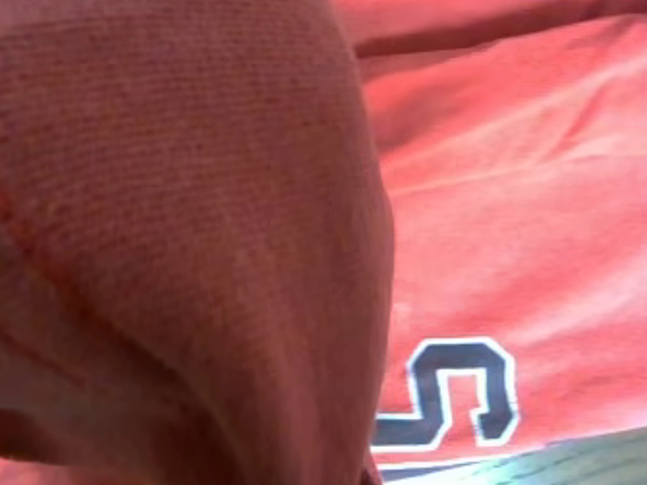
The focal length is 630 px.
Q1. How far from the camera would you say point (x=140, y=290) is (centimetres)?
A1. 7.4 centimetres.

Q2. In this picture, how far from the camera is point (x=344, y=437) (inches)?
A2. 3.4 inches.

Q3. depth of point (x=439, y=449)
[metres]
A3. 0.180 metres.

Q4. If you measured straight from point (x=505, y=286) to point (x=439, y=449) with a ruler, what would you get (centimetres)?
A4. 5.0 centimetres.

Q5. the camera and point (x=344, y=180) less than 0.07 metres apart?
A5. No.

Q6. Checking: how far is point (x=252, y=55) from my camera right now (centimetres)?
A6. 8.2 centimetres.

